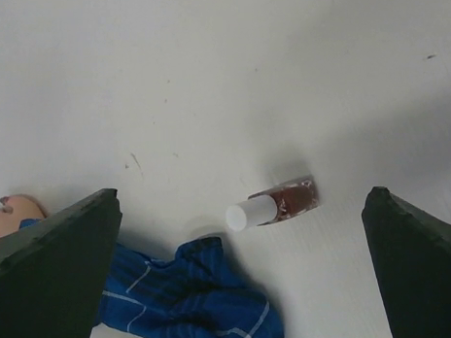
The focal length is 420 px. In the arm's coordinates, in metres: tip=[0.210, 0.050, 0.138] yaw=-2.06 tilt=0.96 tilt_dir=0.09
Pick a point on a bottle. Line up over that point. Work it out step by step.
Bottle: pixel (290, 199)
Going straight down, the gripper lands at: (377, 152)
Offset right in the picture ≈ -0.043 m
Offset up in the picture ≈ -0.030 m
Picture right, in the arm's axes = (cos(yaw), sin(yaw)) = (cos(-2.06), sin(-2.06)) = (-0.470, -0.883)
Picture up, in the arm's axes = (-sin(yaw), cos(yaw)) = (0.883, -0.470)
Move = offset right · picture right + offset up · picture up = -0.043 · (-0.470, -0.883) + (-0.030) · (0.883, -0.470) = (-0.006, 0.052) m
Target = tip + move = (0.210, 0.050) + (-0.006, 0.052) = (0.204, 0.102) m
Length of the move = √((-0.006)² + 0.052²) = 0.052 m
Lined up before moving (within 0.02 m)? 0.052 ≥ 0.02, so no
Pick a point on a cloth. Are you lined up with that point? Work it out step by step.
Cloth: pixel (181, 301)
Going straight down, the gripper lands at: (377, 152)
Offset right in the picture ≈ -0.129 m
Offset up in the picture ≈ -0.118 m
Picture right, in the arm's axes = (cos(yaw), sin(yaw)) = (cos(-2.06), sin(-2.06)) = (-0.470, -0.883)
Picture up, in the arm's axes = (-sin(yaw), cos(yaw)) = (0.883, -0.470)
Move = offset right · picture right + offset up · picture up = -0.129 · (-0.470, -0.883) + (-0.118) · (0.883, -0.470) = (-0.044, 0.169) m
Target = tip + move = (0.210, 0.050) + (-0.044, 0.169) = (0.166, 0.219) m
Length of the move = √((-0.044)² + 0.169²) = 0.175 m
Lined up (within 0.02 m)? 0.175 ≥ 0.02, so no
